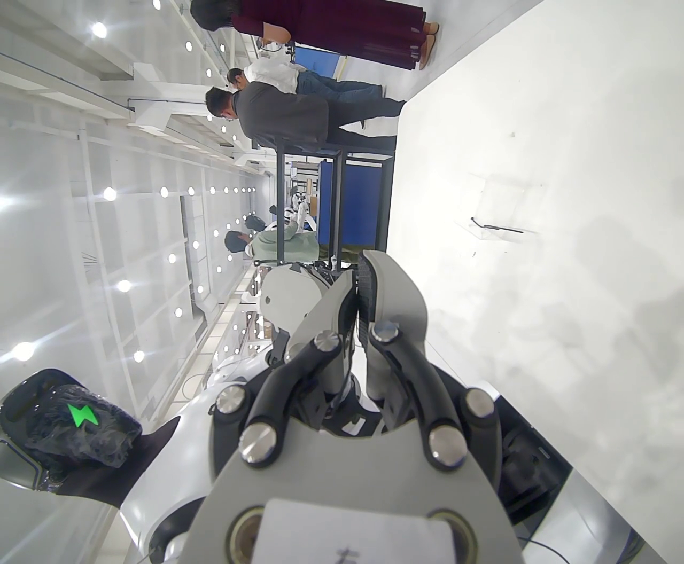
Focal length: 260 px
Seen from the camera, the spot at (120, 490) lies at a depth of 39 cm.
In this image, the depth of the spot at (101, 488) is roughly 38 cm.
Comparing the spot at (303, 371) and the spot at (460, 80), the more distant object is the spot at (460, 80).
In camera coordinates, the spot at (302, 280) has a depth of 18 cm.
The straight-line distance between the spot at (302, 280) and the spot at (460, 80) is 57 cm.
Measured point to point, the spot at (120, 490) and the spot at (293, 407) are 60 cm apart.
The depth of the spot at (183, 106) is 330 cm.
